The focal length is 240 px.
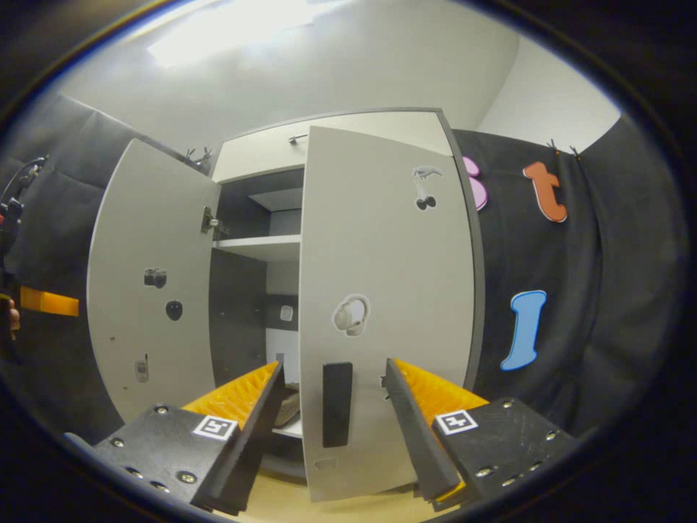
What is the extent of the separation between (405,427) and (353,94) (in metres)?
2.029

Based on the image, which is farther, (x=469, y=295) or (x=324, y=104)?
(x=324, y=104)

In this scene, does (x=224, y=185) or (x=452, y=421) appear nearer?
(x=452, y=421)

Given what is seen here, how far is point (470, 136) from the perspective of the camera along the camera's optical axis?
673 millimetres

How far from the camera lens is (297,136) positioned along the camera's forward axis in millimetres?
390

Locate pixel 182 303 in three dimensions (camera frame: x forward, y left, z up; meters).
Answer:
(0.322, 0.284, -0.083)

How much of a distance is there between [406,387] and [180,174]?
451 mm

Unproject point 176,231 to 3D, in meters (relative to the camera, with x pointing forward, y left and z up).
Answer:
(0.309, 0.285, 0.059)

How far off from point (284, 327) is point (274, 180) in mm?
456

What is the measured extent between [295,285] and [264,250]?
0.672ft

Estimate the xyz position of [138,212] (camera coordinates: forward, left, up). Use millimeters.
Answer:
(225, 296, 83)

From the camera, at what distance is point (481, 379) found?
57.3cm

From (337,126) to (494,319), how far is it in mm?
702

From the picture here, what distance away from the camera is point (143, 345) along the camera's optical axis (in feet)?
0.726

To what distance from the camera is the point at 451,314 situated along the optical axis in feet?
0.912

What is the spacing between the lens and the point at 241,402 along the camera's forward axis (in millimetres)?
86

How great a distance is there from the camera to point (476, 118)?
1.601m

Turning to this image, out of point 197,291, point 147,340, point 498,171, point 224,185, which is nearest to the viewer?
point 147,340

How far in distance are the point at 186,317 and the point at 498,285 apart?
775 millimetres

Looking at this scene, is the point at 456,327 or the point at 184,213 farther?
the point at 184,213

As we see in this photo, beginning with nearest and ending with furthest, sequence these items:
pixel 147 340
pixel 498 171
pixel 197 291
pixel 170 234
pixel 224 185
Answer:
pixel 147 340
pixel 170 234
pixel 197 291
pixel 224 185
pixel 498 171

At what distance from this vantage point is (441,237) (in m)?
0.287

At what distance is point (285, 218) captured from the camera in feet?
2.224
